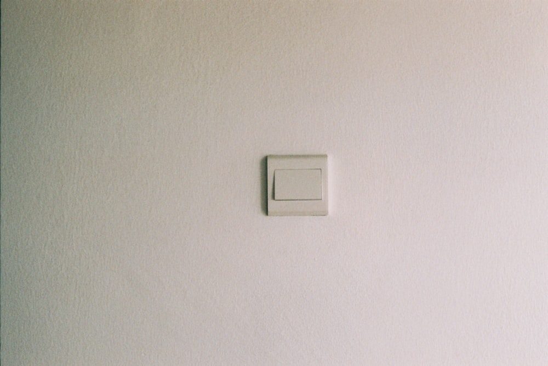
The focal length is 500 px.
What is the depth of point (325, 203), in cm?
70.5
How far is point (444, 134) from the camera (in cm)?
70.9
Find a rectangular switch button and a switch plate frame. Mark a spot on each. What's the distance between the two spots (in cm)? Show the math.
Rectangular switch button: pixel (297, 184), depth ≈ 70.5 cm
Switch plate frame: pixel (296, 203), depth ≈ 70.5 cm
Difference in the image plane ≈ 2.7 cm
Depth difference = 70.5 − 70.5 = 0.0 cm
Distance = √(difference in the image plane² + depth difference²) = √(2.7² + 0.0²) = 2.7 cm
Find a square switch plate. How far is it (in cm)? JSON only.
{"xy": [297, 185], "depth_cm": 70.5}
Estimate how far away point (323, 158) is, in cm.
70.6
